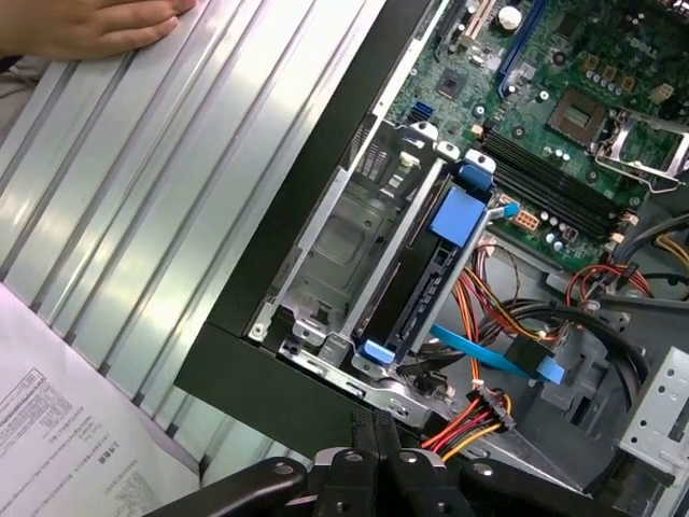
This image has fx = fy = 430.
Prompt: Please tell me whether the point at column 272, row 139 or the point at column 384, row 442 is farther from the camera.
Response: the point at column 272, row 139

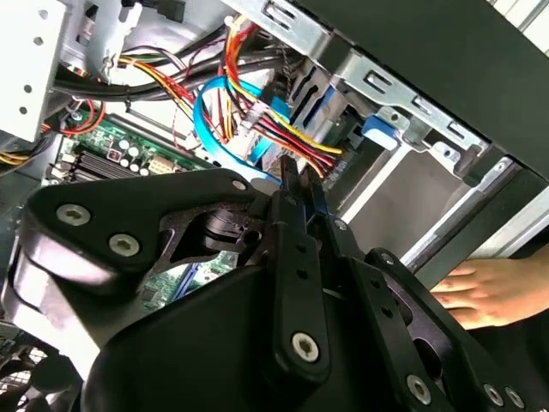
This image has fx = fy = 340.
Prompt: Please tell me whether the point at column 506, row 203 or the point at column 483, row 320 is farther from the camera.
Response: the point at column 483, row 320

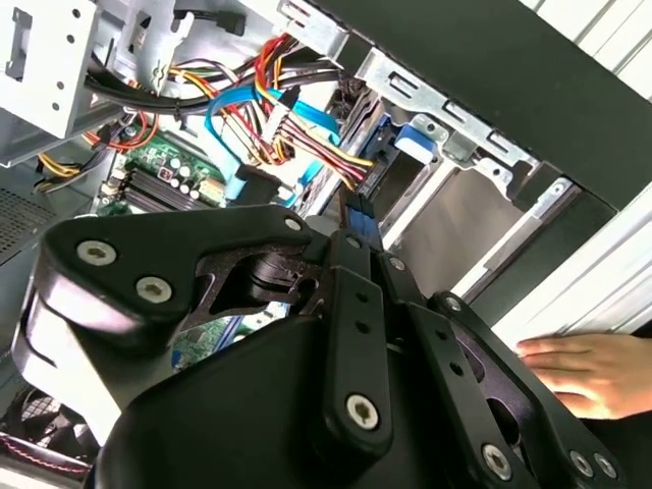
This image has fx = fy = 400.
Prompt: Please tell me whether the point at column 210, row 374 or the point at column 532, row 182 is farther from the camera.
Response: the point at column 532, row 182

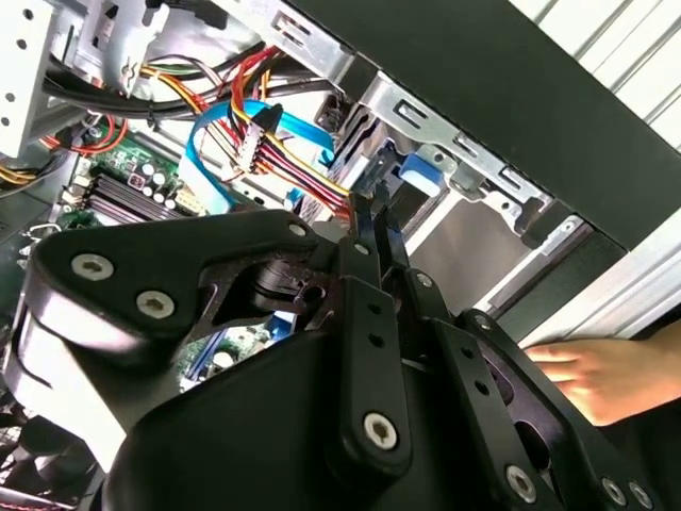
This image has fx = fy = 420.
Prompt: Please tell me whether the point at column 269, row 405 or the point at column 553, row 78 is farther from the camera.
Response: the point at column 553, row 78

